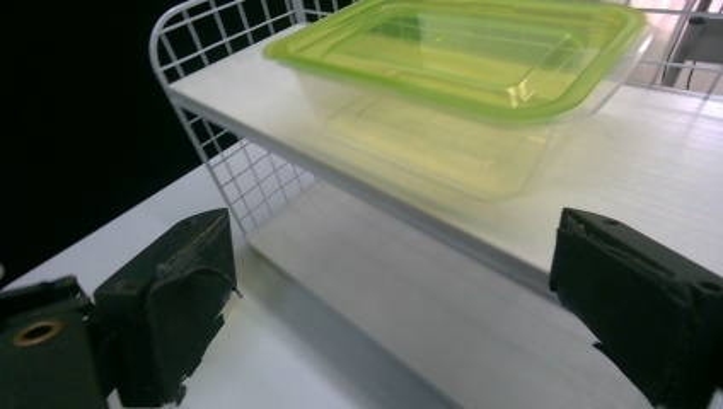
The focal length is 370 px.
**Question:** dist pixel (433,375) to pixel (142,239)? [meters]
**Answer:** approximately 0.398 meters

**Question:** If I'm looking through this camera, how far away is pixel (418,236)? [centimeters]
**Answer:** approximately 39.1 centimeters

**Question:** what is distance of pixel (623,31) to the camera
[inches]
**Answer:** approximately 5.9 inches

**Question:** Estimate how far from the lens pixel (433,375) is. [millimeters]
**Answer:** approximately 288 millimeters

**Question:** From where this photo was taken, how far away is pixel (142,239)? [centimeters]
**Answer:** approximately 47.6 centimeters

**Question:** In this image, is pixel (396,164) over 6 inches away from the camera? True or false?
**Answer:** true

